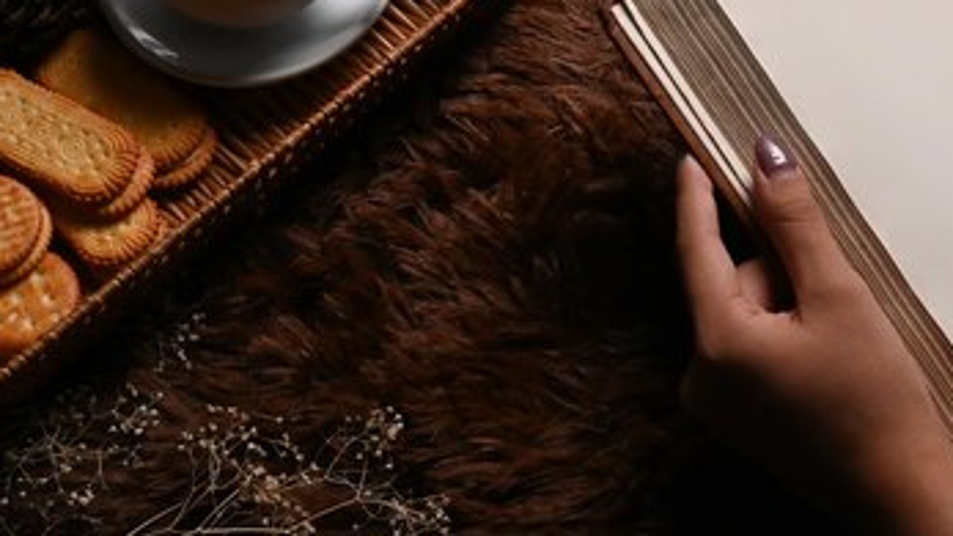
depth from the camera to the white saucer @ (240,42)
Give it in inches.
roughly 38.6 in
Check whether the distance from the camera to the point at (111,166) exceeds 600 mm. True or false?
true
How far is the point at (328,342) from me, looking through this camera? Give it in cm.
roughly 100.0 cm
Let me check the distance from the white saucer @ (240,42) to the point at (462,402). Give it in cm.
roughly 16.4 cm
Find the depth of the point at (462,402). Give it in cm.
roughly 99.8 cm
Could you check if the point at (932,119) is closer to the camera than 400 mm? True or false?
false
